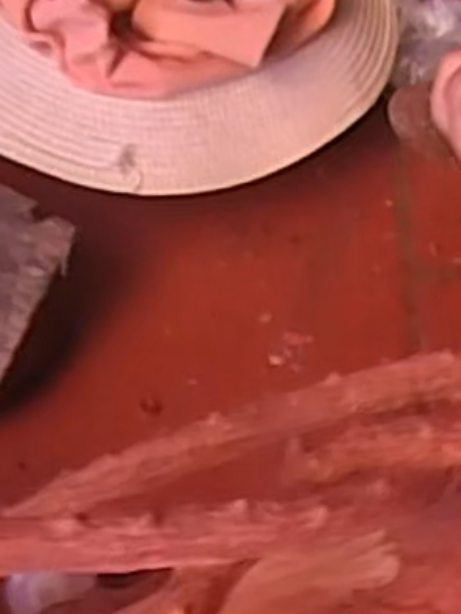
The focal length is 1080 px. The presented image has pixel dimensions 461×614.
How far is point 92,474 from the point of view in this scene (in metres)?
0.268

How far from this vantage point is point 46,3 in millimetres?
502

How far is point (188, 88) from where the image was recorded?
1.789 ft

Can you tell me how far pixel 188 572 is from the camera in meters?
0.213

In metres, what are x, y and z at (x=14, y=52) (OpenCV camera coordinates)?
(-0.107, -0.126, 0.537)

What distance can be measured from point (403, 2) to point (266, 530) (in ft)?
1.586

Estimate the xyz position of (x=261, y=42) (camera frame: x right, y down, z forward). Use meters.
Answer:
(0.016, -0.134, 0.547)

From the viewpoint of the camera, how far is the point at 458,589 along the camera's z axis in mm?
259

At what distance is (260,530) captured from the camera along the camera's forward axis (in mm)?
215

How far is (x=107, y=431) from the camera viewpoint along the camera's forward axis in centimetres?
53.7

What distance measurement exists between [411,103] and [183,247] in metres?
0.181

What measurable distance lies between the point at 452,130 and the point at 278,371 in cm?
21.9

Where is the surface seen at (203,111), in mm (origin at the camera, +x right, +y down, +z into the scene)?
(-13, -100, 550)

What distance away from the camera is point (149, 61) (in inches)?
20.99

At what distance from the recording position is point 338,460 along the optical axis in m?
0.242

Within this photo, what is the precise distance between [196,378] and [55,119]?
0.147m
